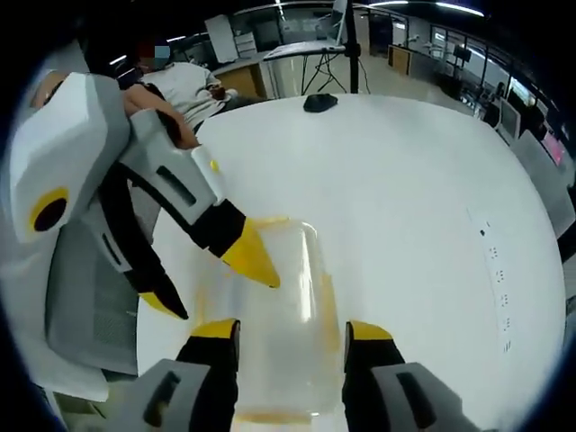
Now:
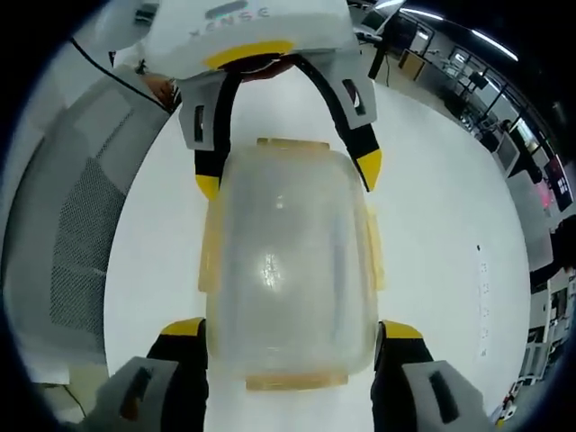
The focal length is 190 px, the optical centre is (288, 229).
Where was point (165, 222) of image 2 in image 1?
[179, 259]
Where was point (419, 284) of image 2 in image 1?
[404, 285]
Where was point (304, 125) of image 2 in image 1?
[281, 159]
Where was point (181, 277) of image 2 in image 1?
[192, 298]
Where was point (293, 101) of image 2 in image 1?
[272, 138]
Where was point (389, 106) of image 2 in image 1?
[365, 114]
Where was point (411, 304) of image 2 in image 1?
[396, 306]
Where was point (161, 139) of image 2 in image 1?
hidden
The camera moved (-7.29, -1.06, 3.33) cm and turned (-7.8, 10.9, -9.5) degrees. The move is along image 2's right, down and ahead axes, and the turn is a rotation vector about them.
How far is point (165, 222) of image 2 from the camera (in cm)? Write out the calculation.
In image 1: (179, 259)
Lens distortion: too large to triangulate
Depth ≈ 18.7 cm
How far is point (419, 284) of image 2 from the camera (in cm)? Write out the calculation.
In image 1: (404, 285)
Lens distortion: too large to triangulate
Depth ≈ 18.8 cm
